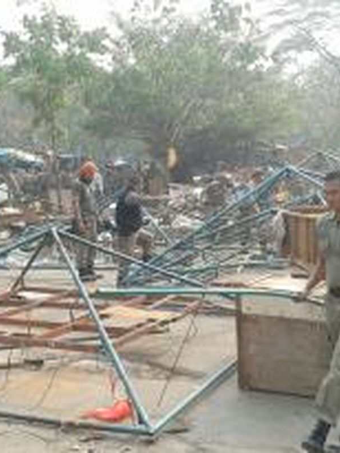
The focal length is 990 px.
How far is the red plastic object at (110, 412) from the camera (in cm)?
703.5
